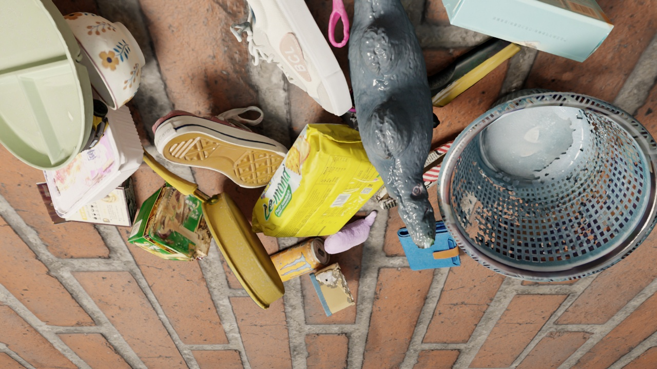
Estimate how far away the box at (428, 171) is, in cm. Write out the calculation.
Endpoints: (375, 200), (453, 141)
Actual size ≈ 14.7 cm
Size in the image = sqrt((453 - 375)^2 + (200 - 141)^2) = 98 px
Focal length ≈ 470 px
Distance from the camera = focal length * actual size / size in the image = 470 * 14.7 / 98 = 70.5 cm
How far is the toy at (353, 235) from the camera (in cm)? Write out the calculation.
Endpoints: (324, 247), (374, 220)
Actual size ≈ 10.4 cm
Size in the image = sqrt((374 - 324)^2 + (247 - 220)^2) = 57 px
Distance from the camera = focal length * actual size / size in the image = 470 * 10.4 / 57 = 85.8 cm
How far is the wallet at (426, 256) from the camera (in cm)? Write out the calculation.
Endpoints: (404, 252), (455, 242)
Actual size ≈ 10.2 cm
Size in the image = sqrt((455 - 404)^2 + (252 - 242)^2) = 52 px
Distance from the camera = focal length * actual size / size in the image = 470 * 10.2 / 52 = 92.2 cm
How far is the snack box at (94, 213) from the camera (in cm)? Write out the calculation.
Endpoints: (45, 206), (136, 201)
Actual size ≈ 14.9 cm
Size in the image = sqrt((136 - 45)^2 + (206 - 201)^2) = 91 px
Distance from the camera = focal length * actual size / size in the image = 470 * 14.9 / 91 = 77.0 cm
